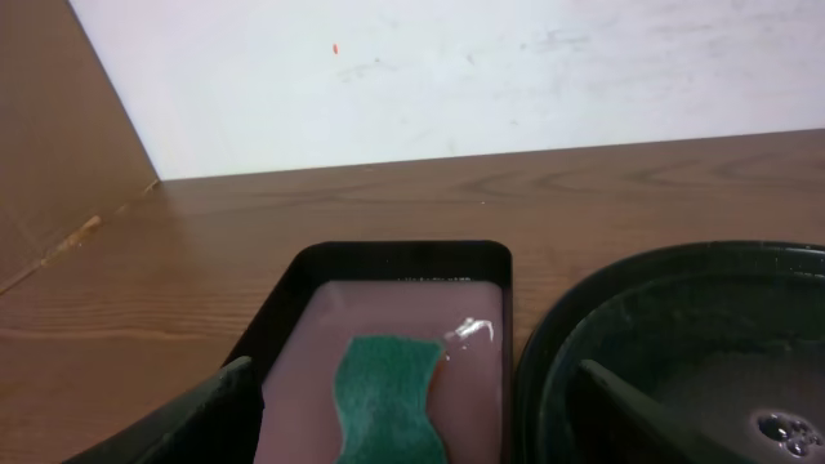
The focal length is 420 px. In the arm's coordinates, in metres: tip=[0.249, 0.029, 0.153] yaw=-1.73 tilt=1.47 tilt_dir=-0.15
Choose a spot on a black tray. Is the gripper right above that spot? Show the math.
Black tray: at (387, 258)
Spot straight below the gripper: below the picture
Gap right in the picture ≈ -0.043 m
Gap up in the picture ≈ 0.246 m
Picture right, in the arm's axes = (cos(yaw), sin(yaw)) = (cos(-1.73), sin(-1.73)) = (-0.159, -0.987)
Picture up, in the arm's axes = (-sin(yaw), cos(yaw)) = (0.987, -0.159)
Move = gap right * picture right + gap up * picture up = -0.043 * (-0.159, -0.987) + 0.246 * (0.987, -0.159) = (0.250, 0.003) m
Goal = tip + move = (0.249, 0.029) + (0.250, 0.003) = (0.499, 0.032) m
Distance to move = sqrt(0.250^2 + 0.003^2) = 0.250 m
Lined up (within 0.02 m)? 0.250 >= 0.02, so no
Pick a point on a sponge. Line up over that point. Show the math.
Sponge: at (387, 395)
Spot straight below the gripper: below the picture
Gap right in the picture ≈ -0.033 m
Gap up in the picture ≈ 0.099 m
Picture right, in the arm's axes = (cos(yaw), sin(yaw)) = (cos(-1.73), sin(-1.73)) = (-0.159, -0.987)
Picture up, in the arm's axes = (-sin(yaw), cos(yaw)) = (0.987, -0.159)
Move = gap right * picture right + gap up * picture up = -0.033 * (-0.159, -0.987) + 0.099 * (0.987, -0.159) = (0.103, 0.017) m
Goal = tip + move = (0.249, 0.029) + (0.103, 0.017) = (0.352, 0.046) m
Distance to move = sqrt(0.103^2 + 0.017^2) = 0.104 m
Lined up already (within 0.02 m)? 0.104 >= 0.02, so no
